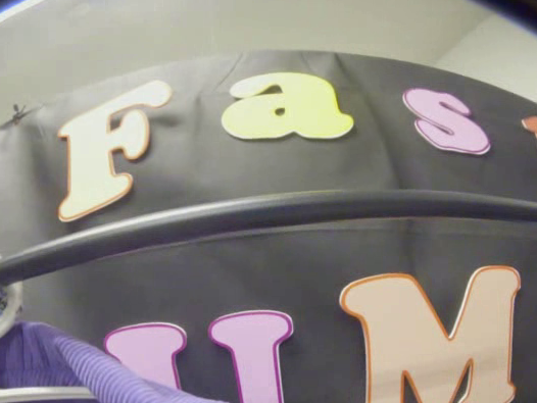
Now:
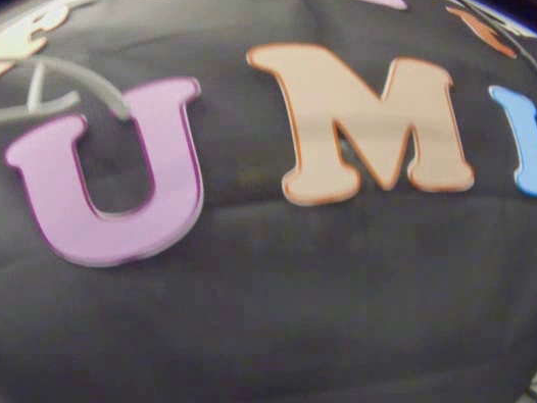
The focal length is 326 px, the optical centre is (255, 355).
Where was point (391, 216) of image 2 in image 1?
out of view
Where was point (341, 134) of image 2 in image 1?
[407, 384]
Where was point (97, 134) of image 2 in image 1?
[195, 349]
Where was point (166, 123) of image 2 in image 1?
[260, 363]
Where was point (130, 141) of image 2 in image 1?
[225, 367]
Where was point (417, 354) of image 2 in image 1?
out of view
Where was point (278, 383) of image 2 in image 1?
out of view
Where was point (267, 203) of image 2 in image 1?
out of view
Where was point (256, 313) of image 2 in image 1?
out of view
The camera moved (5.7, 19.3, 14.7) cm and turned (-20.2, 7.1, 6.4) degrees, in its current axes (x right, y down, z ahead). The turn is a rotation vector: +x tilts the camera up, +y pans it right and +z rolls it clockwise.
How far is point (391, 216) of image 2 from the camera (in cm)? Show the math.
Match in image 1: out of view, so can't triangulate
Estimated depth ≈ 41.1 cm
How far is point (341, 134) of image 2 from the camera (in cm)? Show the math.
Match in image 1: (407, 384)
Lens distortion: too large to triangulate
Estimated depth ≈ 33.0 cm
